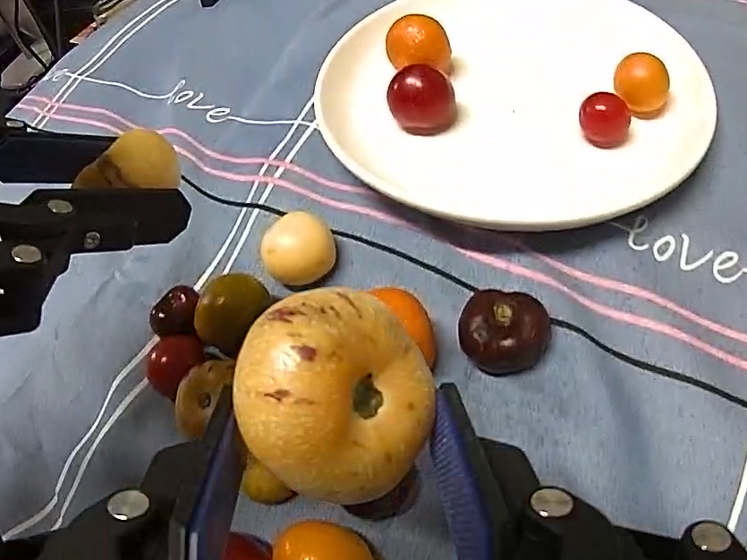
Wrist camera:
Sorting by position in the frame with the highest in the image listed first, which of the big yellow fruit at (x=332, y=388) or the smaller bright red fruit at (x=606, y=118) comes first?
the smaller bright red fruit
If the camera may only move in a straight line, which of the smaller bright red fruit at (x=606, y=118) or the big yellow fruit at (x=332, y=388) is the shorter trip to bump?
the big yellow fruit
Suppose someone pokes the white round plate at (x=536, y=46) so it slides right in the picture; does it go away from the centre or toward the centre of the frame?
away from the centre
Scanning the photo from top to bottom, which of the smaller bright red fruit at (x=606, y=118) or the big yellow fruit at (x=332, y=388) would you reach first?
the smaller bright red fruit
